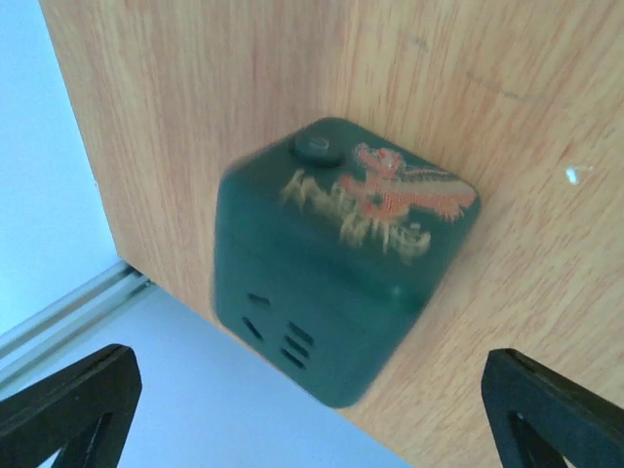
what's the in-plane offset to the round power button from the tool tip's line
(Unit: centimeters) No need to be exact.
0 centimeters right, 5 centimeters up
